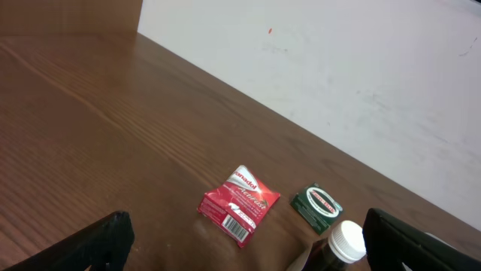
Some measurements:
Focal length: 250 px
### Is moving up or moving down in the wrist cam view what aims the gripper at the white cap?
down

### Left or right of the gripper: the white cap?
right

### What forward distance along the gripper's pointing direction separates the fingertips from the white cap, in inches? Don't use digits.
three inches

